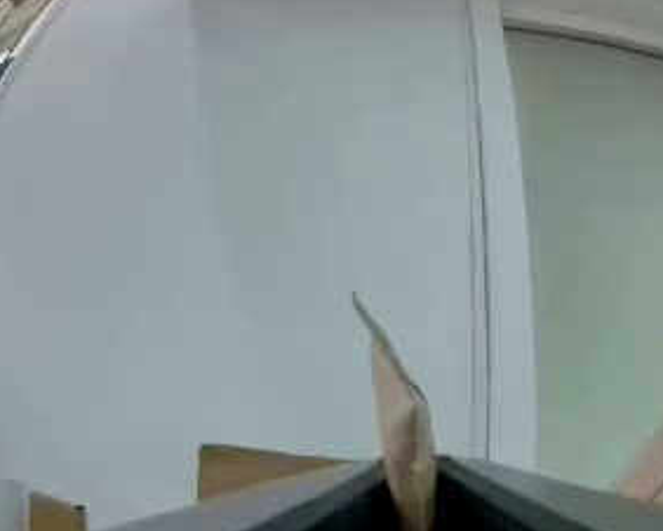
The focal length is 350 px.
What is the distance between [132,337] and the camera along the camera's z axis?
33.37 inches

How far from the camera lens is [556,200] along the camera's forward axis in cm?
89.2

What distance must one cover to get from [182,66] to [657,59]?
6.132ft

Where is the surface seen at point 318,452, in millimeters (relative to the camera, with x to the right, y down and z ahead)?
(-37, 375, 668)

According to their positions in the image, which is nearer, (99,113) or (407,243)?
(407,243)

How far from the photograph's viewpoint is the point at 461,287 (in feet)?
2.36

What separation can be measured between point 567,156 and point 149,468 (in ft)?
4.71

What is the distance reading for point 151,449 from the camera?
74.8 cm

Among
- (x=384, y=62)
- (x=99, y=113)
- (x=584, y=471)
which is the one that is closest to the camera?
(x=584, y=471)

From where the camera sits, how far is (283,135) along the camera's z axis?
95.0 cm

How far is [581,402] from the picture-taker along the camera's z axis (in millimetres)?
699

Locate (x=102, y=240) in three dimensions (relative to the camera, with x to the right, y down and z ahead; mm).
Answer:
(-650, -75, 963)

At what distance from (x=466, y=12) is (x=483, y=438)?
128.8 cm

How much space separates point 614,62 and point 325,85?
1.16m

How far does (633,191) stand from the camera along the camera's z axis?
84.9 cm

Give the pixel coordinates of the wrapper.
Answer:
(403,503)

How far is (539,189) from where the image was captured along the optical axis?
0.91m

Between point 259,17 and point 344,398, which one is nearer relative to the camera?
point 344,398
